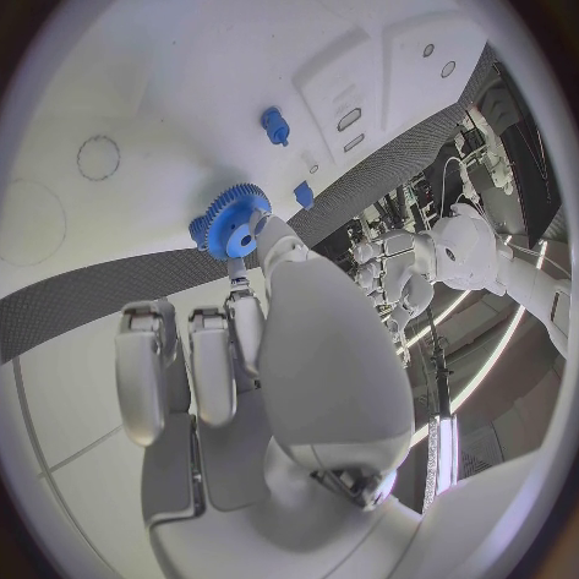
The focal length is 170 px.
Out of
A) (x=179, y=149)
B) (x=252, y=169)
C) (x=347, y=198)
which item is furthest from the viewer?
(x=347, y=198)

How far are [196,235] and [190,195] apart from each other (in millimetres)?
35

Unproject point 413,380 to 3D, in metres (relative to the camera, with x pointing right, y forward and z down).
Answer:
(2.315, 2.435, 1.343)

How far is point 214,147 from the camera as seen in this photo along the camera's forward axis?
84mm

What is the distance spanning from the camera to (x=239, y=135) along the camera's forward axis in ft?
0.283

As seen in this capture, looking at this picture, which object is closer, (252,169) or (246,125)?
(246,125)

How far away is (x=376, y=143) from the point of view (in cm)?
16.5

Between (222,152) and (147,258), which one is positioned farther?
(147,258)

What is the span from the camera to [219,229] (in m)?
0.118

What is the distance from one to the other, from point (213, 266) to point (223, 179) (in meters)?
0.198

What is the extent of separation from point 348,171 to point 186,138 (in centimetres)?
22.4

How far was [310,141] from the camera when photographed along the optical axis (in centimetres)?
12.3

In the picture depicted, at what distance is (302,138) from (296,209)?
0.131 m

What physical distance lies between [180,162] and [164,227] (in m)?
0.061

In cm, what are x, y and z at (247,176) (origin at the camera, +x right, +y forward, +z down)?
(-3.5, 12.8, -7.8)

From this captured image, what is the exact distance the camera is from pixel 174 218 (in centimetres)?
11.6

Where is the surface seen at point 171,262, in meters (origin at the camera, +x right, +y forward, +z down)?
(-0.156, 0.186, -0.029)

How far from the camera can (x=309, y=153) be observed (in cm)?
13.9

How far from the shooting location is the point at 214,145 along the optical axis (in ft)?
0.271

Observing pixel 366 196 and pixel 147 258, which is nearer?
pixel 147 258

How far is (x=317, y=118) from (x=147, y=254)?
0.596 feet

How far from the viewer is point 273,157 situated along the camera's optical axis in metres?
0.122

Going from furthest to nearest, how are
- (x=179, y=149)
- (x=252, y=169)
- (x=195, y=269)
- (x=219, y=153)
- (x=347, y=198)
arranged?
(x=347, y=198), (x=195, y=269), (x=252, y=169), (x=219, y=153), (x=179, y=149)
